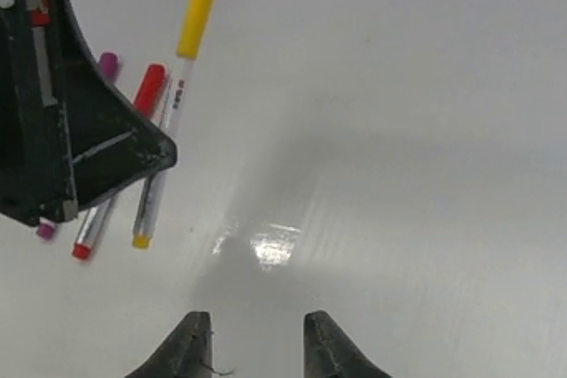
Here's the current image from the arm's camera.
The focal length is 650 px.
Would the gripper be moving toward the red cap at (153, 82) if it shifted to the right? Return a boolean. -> false
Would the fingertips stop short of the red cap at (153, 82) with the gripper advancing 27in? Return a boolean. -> false
